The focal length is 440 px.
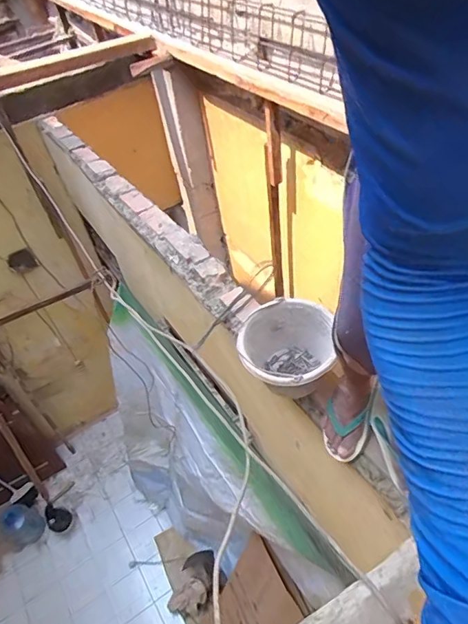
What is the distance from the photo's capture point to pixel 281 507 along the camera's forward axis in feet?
6.627

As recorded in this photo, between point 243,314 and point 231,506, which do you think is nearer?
point 243,314

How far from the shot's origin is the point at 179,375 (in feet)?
8.339

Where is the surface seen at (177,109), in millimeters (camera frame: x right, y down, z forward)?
(-329, -1168, 2536)

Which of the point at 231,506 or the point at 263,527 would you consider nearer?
the point at 263,527

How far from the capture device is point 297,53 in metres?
1.740

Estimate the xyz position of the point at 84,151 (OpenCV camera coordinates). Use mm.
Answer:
(-785, -844, 2301)

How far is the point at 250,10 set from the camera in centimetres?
191.4

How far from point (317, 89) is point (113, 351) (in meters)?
1.800

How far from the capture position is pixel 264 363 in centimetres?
122.2

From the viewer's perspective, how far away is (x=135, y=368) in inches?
104.32

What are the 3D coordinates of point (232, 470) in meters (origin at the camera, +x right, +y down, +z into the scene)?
(-0.010, 0.833, 2.311)

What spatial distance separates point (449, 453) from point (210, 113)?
2.679m

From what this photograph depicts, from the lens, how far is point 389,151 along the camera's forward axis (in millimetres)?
197

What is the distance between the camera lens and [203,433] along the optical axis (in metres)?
2.424

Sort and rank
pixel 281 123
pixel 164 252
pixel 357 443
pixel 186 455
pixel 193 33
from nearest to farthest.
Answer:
1. pixel 357 443
2. pixel 164 252
3. pixel 281 123
4. pixel 193 33
5. pixel 186 455

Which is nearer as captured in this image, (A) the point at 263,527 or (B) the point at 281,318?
(B) the point at 281,318

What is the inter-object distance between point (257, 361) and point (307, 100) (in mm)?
1107

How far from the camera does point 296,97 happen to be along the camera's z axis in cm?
175.0

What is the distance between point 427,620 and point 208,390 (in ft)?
5.766

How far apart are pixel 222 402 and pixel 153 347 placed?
2.796 ft

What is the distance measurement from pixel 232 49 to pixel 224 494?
225.3cm

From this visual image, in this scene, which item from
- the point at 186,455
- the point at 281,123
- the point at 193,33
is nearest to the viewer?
the point at 281,123
